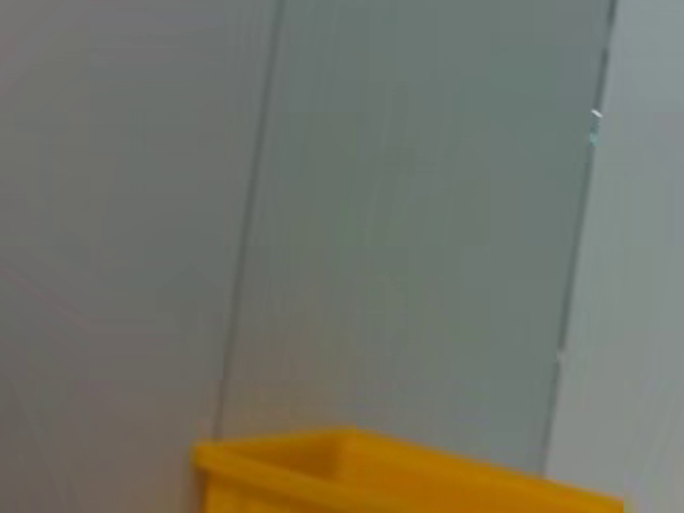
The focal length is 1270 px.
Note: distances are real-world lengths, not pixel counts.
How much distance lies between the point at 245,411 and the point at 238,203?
0.119m

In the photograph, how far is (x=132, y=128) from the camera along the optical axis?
0.601 metres

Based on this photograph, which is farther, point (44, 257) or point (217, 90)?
point (217, 90)

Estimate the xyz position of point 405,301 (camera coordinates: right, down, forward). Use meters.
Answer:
(0.041, 0.029, 0.822)

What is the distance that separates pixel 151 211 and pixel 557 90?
42.8 centimetres

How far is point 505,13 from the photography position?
869 millimetres

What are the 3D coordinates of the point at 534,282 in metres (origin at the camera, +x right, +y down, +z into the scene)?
(0.147, 0.020, 0.967)

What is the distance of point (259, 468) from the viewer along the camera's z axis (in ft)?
2.125

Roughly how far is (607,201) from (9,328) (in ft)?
1.884

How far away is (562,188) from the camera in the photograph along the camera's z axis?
3.213 feet

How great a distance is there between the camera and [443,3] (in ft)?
2.635

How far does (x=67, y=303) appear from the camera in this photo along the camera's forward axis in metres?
0.586

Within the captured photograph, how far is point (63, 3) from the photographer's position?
1.828ft

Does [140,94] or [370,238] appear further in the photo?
[370,238]

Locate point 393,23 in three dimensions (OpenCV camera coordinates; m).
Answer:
(0.031, -0.141, 0.764)

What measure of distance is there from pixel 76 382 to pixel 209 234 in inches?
4.23

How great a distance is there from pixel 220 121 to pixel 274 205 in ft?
0.221

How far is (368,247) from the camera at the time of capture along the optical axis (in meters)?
0.777

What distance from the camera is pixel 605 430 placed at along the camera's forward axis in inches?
39.29

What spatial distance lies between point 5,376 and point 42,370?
0.021 metres

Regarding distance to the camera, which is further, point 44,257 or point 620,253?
point 620,253

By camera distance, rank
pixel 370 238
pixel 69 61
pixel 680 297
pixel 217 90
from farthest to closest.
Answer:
1. pixel 680 297
2. pixel 370 238
3. pixel 217 90
4. pixel 69 61

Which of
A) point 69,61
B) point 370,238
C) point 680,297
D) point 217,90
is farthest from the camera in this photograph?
point 680,297
